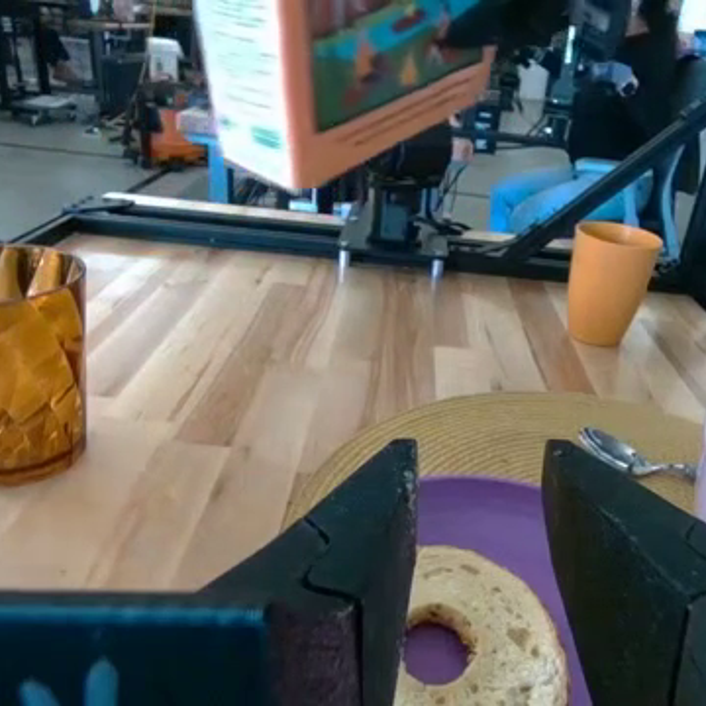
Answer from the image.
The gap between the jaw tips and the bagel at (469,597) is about 7.5 in.
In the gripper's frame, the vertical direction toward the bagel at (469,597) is down.
